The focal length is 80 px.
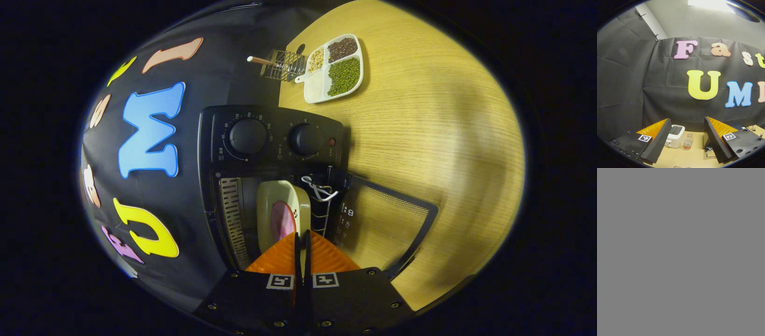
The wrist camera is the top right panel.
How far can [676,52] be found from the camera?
2.870 feet

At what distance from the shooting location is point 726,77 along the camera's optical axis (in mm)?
682

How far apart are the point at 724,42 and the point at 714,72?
0.570 m

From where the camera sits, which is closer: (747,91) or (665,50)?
(747,91)

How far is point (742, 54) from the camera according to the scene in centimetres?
64.8

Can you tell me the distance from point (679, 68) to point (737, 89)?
2.277 ft

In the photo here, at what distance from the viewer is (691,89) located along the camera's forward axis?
0.733 meters

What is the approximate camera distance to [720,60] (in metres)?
0.729

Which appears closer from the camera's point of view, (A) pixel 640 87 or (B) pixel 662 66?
(A) pixel 640 87

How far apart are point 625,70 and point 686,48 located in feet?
2.485

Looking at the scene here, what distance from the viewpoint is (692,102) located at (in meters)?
0.708

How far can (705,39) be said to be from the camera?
0.822 meters

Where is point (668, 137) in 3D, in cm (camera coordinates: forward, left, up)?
(38.0, 9.0, -40.6)

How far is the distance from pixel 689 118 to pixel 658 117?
37.8cm

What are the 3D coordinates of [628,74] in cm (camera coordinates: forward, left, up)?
(57.9, 49.7, 10.1)

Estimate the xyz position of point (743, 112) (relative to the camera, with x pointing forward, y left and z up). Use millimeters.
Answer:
(551, -691, -357)

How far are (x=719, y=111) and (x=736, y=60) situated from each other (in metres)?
0.702

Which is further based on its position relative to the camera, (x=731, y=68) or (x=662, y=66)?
(x=662, y=66)

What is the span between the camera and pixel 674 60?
85.1 cm

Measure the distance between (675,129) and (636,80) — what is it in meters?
0.652

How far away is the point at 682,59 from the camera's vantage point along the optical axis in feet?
2.739
